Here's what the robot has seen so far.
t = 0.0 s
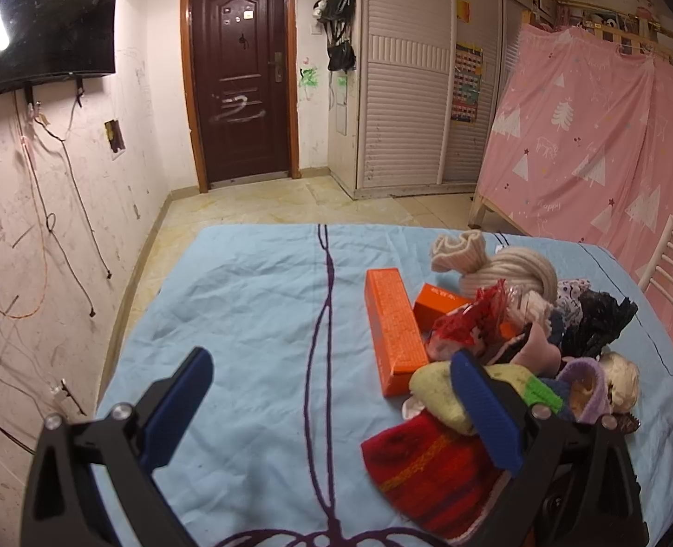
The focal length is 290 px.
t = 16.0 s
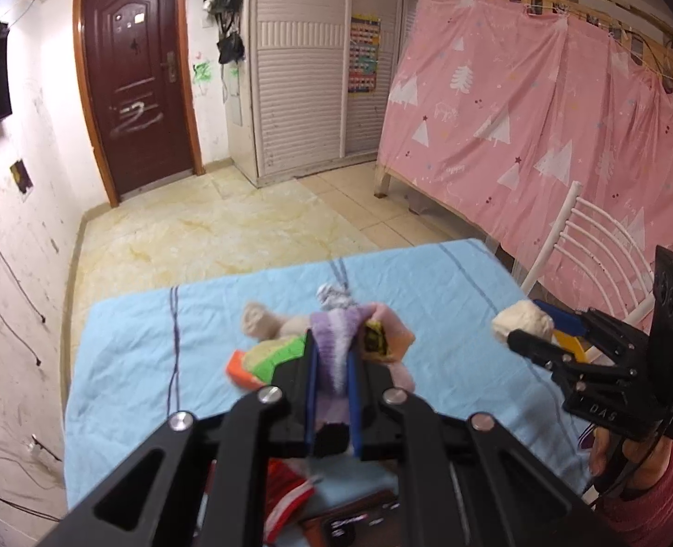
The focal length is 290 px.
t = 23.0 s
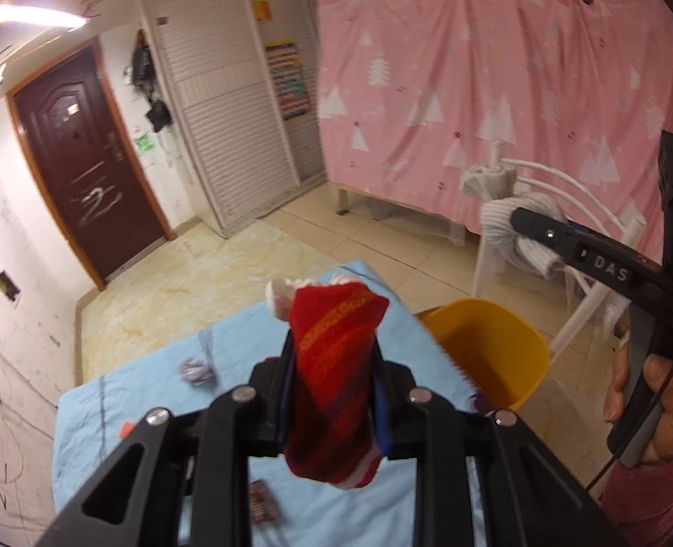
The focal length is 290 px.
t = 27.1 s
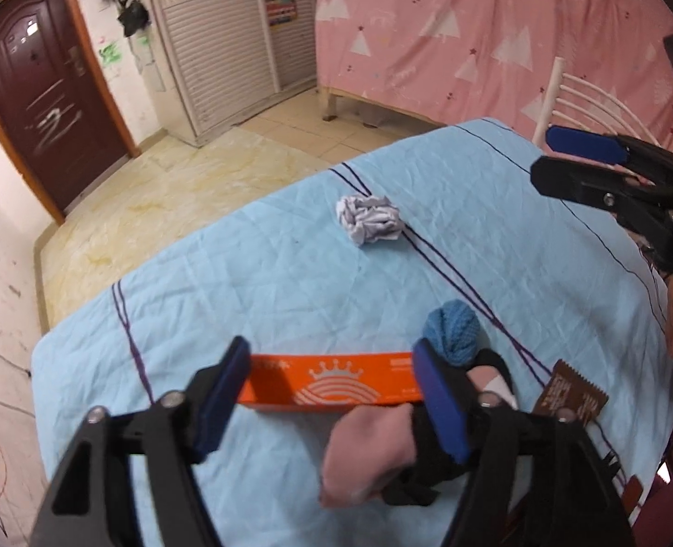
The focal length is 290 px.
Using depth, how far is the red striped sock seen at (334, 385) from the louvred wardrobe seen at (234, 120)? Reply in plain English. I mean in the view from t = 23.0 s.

The 3D distance between the red striped sock seen at (334, 385) and the louvred wardrobe seen at (234, 120) comes to 208.5 cm.

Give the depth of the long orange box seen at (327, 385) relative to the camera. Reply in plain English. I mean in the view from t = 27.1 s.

The camera is separated from the long orange box seen at (327, 385) by 11.7 cm.

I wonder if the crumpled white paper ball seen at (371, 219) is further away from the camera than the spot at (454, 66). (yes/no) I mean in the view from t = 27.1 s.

no

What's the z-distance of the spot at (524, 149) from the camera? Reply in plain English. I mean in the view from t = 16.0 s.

In camera coordinates, the spot at (524, 149) has a depth of 106.3 cm.

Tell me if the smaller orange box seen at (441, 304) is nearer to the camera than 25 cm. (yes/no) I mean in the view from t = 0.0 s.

yes

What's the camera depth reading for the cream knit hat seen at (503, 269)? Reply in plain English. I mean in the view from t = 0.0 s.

The distance between the lens and the cream knit hat seen at (503, 269) is 16.6 cm.

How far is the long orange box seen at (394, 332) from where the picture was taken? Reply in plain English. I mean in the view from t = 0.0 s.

The camera is separated from the long orange box seen at (394, 332) by 16.2 cm.

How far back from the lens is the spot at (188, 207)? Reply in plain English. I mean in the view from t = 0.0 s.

Looking through the camera, the spot at (188, 207) is about 201.5 cm away.

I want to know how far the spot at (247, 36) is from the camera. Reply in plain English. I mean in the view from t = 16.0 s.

The depth at the spot at (247, 36) is 122.5 cm.

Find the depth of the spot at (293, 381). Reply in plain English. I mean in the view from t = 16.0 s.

The range from the camera to the spot at (293, 381) is 8.5 cm.

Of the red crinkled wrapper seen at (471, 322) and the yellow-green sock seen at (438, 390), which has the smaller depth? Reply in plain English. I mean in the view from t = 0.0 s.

Checking the red crinkled wrapper seen at (471, 322) against the yellow-green sock seen at (438, 390), the one with less depth is the yellow-green sock.

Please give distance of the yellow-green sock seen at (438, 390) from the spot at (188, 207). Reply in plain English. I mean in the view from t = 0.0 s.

A straight line from the yellow-green sock seen at (438, 390) to the spot at (188, 207) would be 233.1 cm long.

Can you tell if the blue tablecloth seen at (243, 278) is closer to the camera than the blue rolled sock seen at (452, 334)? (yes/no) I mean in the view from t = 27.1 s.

no

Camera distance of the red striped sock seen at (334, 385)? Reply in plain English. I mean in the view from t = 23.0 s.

Seen from the camera, the red striped sock seen at (334, 385) lies at a depth of 8.7 cm.

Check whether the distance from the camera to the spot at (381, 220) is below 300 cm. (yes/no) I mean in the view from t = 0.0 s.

yes

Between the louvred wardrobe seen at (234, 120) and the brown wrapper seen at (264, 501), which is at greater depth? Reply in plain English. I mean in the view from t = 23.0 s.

Between the louvred wardrobe seen at (234, 120) and the brown wrapper seen at (264, 501), the one lying at greater depth is the louvred wardrobe.

